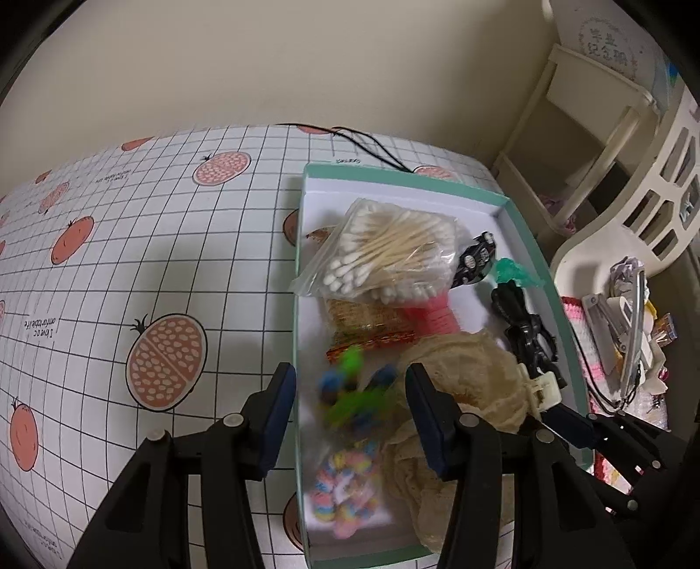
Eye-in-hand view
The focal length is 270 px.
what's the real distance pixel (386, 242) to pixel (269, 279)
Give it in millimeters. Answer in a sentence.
The vector from pixel (386, 242) to pixel (269, 279) has a length of 92 mm.
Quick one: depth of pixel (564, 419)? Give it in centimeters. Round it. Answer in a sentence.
Pixel (564, 419) appears at a camera distance of 12 cm.
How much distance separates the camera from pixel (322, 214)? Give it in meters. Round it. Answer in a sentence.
Pixel (322, 214) lies at roughly 0.22 m from the camera.
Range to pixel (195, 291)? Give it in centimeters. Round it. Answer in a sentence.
The camera sees pixel (195, 291) at a depth of 17 cm.
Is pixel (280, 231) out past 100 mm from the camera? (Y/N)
Y
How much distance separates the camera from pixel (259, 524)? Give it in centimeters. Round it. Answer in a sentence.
The z-distance from the camera to pixel (259, 524) is 11 cm.
